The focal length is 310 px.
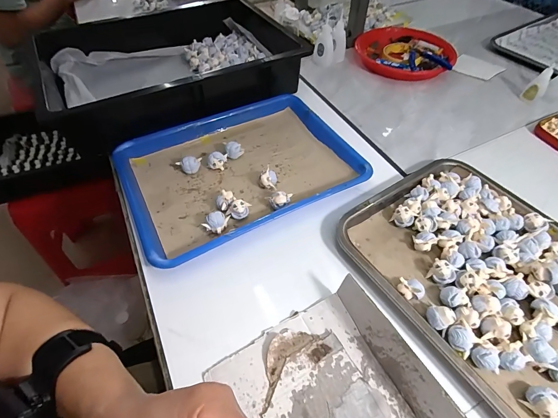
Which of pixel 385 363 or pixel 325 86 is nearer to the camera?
pixel 385 363

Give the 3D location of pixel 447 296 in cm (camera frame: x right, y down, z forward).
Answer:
(18.2, 9.5, 33.3)

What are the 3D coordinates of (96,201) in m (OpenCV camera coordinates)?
(-0.595, -0.024, 1.004)

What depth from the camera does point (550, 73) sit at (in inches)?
21.71

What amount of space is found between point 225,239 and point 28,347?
0.206 m

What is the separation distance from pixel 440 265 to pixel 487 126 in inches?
14.14

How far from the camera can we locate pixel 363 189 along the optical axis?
455mm

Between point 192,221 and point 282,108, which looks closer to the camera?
point 192,221

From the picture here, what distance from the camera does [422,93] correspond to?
24.05 inches

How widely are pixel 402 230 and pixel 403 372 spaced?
181 mm

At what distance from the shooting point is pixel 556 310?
0.318 m

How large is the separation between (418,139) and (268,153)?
0.850ft

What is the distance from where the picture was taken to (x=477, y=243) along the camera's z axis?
370mm

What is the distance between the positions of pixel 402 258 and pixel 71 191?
100.0 cm

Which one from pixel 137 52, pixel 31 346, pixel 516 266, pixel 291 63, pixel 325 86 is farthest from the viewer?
pixel 137 52

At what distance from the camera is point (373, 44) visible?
2.473 ft

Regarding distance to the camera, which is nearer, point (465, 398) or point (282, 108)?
point (465, 398)

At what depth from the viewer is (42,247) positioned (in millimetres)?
1051

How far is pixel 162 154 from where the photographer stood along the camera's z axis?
52.0 centimetres

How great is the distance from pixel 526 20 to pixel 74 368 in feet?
3.760

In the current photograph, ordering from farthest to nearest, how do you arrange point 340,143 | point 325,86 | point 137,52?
point 137,52, point 325,86, point 340,143

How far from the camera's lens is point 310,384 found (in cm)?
29.6

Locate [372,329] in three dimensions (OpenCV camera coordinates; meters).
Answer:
(0.093, 0.120, 0.306)
